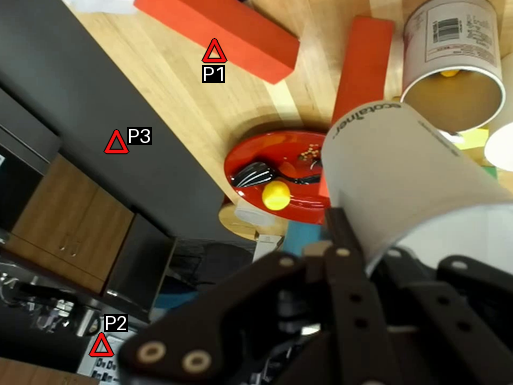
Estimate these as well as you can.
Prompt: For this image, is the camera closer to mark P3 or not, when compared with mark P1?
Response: no

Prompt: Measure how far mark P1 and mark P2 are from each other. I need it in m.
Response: 4.154

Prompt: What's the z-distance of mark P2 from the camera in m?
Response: 3.905

